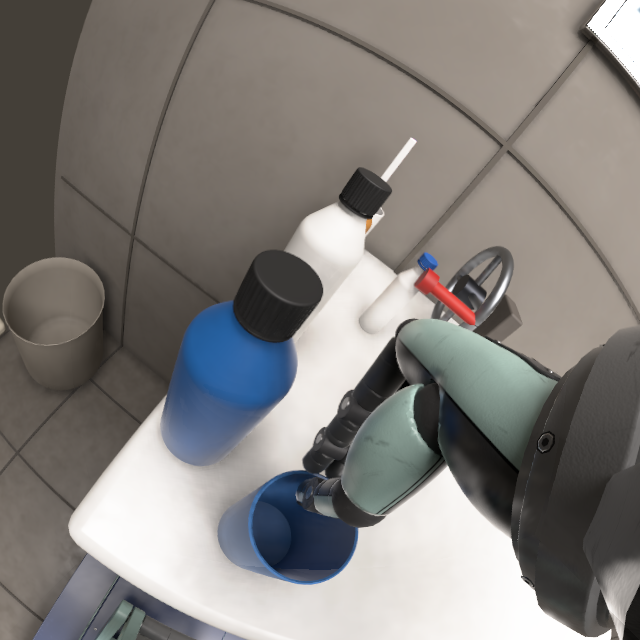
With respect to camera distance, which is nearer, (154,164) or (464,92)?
(464,92)

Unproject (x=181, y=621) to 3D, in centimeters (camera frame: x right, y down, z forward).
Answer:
(-34.7, 75.6, 48.4)

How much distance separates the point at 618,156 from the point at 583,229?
15.4cm

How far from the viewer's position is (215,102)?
49.1 cm

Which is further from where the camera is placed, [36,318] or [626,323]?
[36,318]

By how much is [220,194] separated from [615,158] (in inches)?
29.87

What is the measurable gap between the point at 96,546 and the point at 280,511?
0.137 m

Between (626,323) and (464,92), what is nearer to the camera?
(464,92)

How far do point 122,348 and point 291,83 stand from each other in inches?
43.43

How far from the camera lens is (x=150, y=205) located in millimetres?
675

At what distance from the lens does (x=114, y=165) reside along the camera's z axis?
63.8cm

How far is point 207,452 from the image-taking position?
179 mm

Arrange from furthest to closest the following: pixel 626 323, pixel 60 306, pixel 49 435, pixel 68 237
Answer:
pixel 60 306 > pixel 68 237 > pixel 49 435 > pixel 626 323

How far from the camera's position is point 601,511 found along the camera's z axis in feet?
0.071

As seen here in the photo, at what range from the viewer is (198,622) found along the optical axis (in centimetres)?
50.2

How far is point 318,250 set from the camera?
223 millimetres

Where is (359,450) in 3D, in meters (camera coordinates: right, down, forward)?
(0.012, 0.041, 0.093)

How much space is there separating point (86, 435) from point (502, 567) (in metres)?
1.153

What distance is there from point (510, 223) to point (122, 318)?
1.158 metres

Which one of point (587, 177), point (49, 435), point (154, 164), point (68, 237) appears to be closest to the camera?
point (587, 177)

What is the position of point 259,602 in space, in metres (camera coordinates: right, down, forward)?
(-0.042, 0.198, 0.158)

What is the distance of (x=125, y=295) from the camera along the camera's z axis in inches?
35.27

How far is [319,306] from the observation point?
26.6cm
